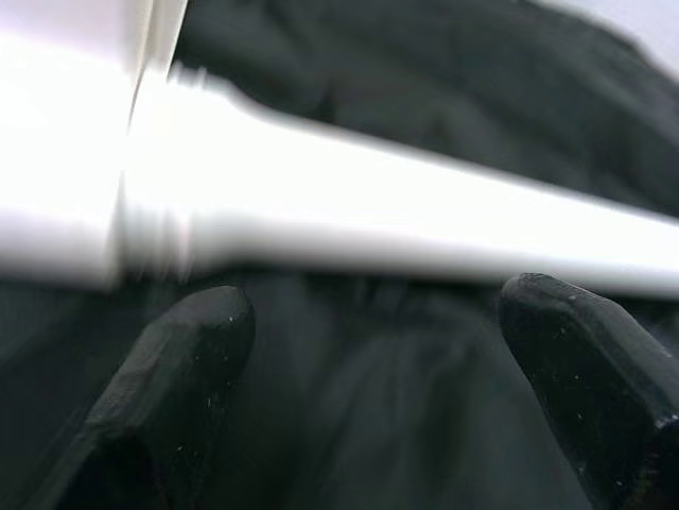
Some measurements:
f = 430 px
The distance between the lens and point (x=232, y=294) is 3.4in.
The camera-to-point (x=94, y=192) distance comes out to 3.6in.
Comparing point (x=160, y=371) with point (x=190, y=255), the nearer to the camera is point (x=160, y=371).
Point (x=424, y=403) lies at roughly 4.9in from the camera.
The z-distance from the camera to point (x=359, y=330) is 5.3in.
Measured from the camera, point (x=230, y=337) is 3.2in away.
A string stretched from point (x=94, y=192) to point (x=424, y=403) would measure 4.0in.
